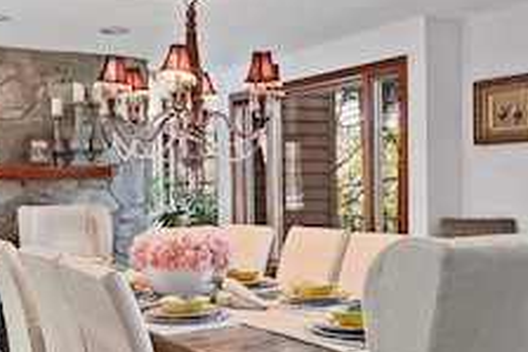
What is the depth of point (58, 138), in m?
5.609
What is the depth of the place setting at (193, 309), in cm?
274.0
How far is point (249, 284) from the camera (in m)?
3.553
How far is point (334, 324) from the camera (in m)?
2.447
